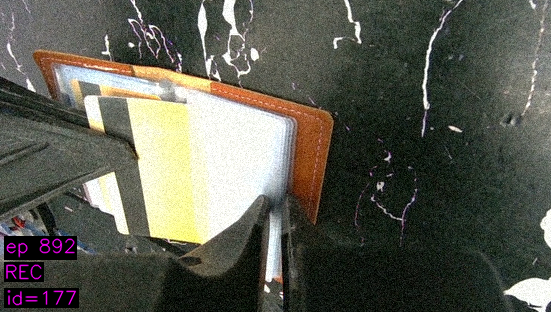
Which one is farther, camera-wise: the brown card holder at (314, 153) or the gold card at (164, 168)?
The gold card
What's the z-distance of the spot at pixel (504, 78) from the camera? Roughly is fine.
Around 9 centimetres
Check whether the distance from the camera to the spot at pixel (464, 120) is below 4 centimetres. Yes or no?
No
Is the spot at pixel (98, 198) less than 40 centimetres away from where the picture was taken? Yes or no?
Yes
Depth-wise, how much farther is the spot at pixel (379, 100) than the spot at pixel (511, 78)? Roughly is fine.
Around 2 centimetres
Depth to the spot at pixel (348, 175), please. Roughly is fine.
Around 13 centimetres
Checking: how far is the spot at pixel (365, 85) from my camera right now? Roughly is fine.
Around 11 centimetres
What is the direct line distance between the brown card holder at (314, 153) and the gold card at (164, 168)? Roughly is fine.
Around 8 centimetres
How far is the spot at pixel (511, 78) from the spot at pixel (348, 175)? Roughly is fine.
Around 7 centimetres
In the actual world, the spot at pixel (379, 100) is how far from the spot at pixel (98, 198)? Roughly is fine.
Around 17 centimetres
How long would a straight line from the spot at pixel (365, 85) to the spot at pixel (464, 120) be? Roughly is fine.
Around 3 centimetres
